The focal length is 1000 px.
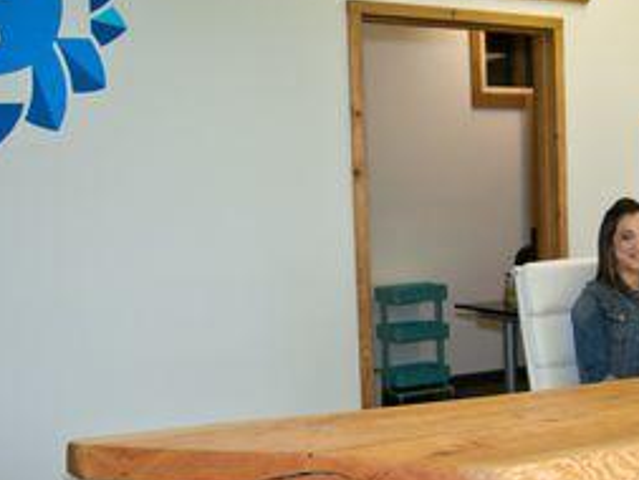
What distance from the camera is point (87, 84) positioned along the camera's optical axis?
11.6 ft

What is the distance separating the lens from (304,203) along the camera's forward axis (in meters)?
3.85

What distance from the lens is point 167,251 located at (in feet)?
11.9

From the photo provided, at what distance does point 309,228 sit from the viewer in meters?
3.85

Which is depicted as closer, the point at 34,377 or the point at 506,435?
the point at 506,435

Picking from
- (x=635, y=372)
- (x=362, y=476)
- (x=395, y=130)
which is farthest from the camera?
(x=395, y=130)

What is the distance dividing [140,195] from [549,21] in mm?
1965

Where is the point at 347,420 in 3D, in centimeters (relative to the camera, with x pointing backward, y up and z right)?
(-221, -40, 6)

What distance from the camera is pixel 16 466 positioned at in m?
3.42

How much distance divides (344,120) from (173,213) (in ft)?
2.56

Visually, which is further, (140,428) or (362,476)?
(140,428)

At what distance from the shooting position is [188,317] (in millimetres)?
3662

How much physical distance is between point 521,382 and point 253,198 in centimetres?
329

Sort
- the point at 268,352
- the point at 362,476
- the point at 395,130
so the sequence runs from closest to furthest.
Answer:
1. the point at 362,476
2. the point at 268,352
3. the point at 395,130

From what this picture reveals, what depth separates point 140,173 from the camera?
11.8ft

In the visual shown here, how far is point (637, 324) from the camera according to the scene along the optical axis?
311cm

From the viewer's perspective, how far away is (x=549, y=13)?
14.3 feet

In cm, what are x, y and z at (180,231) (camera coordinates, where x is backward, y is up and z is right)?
(-365, 3, -49)

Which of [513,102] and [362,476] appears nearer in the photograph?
[362,476]

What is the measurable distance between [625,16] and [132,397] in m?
2.79

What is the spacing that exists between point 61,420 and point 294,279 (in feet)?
3.21

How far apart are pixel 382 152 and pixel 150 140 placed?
133 inches

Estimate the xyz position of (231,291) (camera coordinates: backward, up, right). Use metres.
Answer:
(-3.73, -0.19, -0.32)
